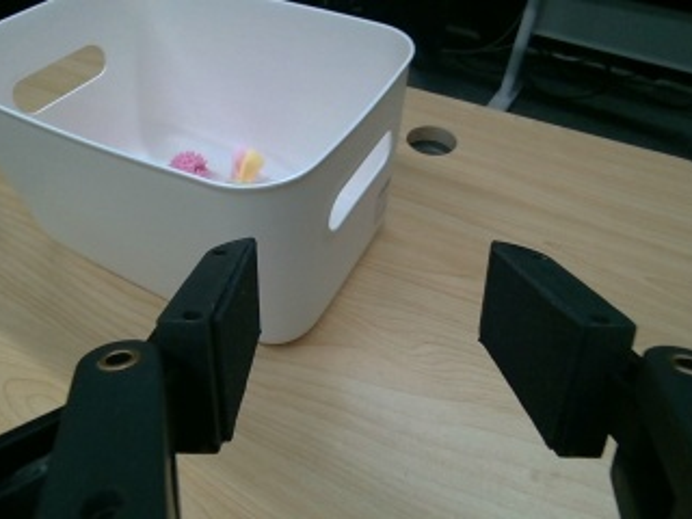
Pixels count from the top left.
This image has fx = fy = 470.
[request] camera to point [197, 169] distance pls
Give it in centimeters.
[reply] 39.0 cm
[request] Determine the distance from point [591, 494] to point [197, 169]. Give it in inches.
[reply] 13.9 in
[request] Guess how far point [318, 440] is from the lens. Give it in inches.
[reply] 10.8 in
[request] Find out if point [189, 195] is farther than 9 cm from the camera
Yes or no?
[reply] yes
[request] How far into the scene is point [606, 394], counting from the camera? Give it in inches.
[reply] 3.0 in
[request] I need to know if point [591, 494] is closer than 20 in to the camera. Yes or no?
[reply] yes
